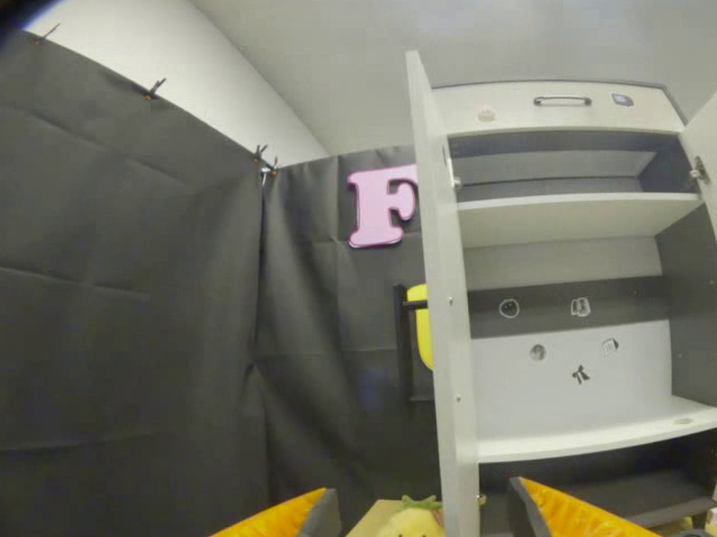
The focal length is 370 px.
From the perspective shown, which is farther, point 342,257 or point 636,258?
point 342,257

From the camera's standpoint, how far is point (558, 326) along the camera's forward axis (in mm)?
505

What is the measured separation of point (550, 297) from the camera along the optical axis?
0.52 m

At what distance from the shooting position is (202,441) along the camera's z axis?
0.74 metres

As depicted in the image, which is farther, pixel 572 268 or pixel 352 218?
pixel 352 218

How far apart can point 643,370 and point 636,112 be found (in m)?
0.50

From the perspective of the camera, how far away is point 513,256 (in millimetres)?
543

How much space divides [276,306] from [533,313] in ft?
1.88

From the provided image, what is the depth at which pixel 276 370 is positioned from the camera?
80.8 cm

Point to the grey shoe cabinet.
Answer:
(587, 222)

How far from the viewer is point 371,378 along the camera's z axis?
2.480ft

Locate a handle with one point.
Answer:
(545,99)

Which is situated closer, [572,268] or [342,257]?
[572,268]

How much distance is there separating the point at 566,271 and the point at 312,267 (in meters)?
0.56

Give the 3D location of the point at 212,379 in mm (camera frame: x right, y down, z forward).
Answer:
(-372, 296, 802)

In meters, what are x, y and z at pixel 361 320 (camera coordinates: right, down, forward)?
(0.006, 0.130, 0.792)

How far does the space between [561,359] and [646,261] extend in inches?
10.30

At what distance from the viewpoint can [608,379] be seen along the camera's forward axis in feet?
1.50

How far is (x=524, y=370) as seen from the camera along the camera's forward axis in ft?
1.65
